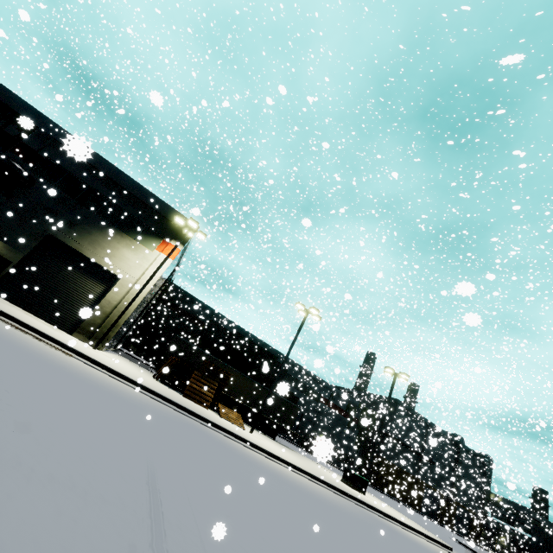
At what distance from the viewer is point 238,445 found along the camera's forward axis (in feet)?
42.8

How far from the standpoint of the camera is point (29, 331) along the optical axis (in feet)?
37.3

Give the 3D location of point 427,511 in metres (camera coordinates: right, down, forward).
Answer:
(29.09, 45.26, 53.34)

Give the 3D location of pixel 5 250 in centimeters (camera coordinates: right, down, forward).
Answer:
(-1630, -159, 1664)

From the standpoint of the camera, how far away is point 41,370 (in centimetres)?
721

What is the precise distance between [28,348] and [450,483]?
76.6 meters

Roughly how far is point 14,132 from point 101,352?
616 inches

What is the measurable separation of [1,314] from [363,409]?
53238 millimetres

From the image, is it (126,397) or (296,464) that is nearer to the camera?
(126,397)

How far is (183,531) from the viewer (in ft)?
11.8

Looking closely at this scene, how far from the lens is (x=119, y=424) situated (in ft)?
20.9

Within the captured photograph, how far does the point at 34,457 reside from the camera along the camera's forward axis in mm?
3371

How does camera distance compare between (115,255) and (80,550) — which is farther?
(115,255)

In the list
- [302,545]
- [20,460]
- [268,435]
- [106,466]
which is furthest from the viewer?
[268,435]

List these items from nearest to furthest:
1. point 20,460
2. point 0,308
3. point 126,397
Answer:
point 20,460
point 126,397
point 0,308

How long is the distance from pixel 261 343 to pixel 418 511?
136 ft

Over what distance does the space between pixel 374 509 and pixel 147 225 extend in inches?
935

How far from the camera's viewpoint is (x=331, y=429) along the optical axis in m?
47.6

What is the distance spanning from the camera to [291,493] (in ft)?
30.2

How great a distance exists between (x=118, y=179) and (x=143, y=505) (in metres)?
21.6

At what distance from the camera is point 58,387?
6.56 meters

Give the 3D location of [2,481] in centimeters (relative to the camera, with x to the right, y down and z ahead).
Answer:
(-267, 200, 270)

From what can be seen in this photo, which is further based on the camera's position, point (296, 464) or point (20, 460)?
point (296, 464)
